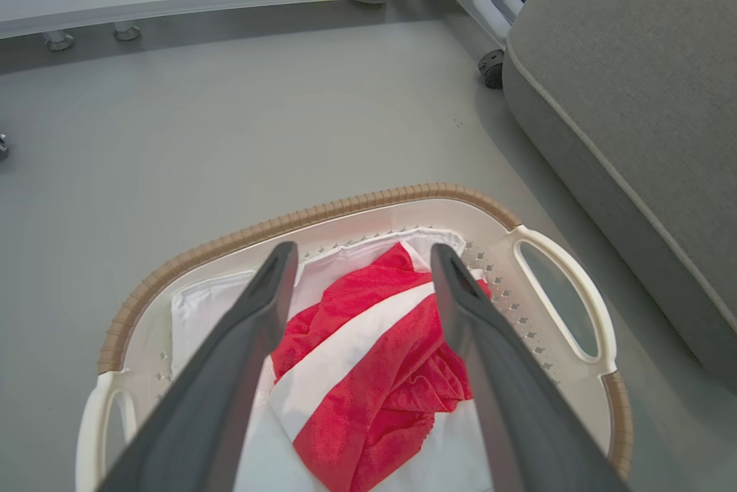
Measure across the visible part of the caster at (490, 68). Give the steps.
Real span ≈ 5.7 cm
Edge pixels: (489, 87), (491, 51)
Span in pixels = √((491 - 489)² + (87 - 51)²) = 36 px
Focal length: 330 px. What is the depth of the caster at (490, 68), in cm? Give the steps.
Distance from the camera = focal length × real span / span in pixels = 330 × 5.7 / 36 = 52.2 cm
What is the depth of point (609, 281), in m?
0.427
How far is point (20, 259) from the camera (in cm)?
32.4
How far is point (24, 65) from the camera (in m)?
0.436
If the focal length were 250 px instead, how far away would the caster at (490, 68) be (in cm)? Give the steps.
Distance from the camera = focal length × real span / span in pixels = 250 × 5.7 / 36 = 39.6 cm
